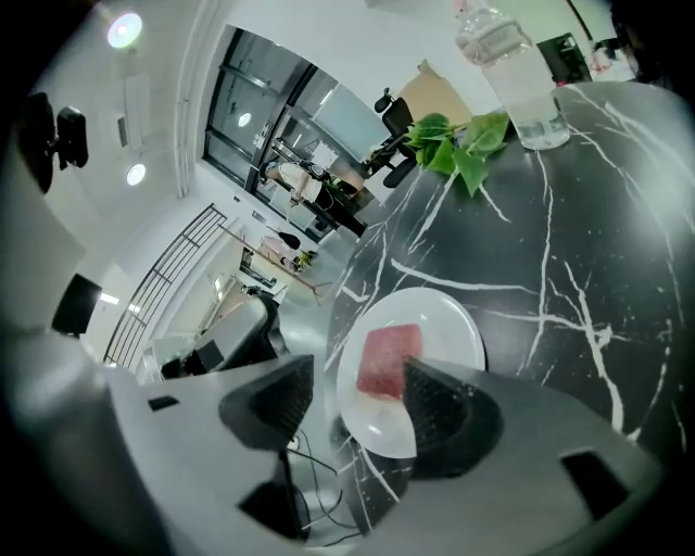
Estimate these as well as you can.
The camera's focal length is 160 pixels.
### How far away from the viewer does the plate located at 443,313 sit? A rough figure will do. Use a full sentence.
The camera sees the plate located at 443,313 at a depth of 13 centimeters.

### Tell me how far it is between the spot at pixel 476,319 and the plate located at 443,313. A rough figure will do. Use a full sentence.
The segment joining the spot at pixel 476,319 and the plate located at 443,313 has a length of 3 centimeters.

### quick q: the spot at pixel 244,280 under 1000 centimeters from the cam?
yes

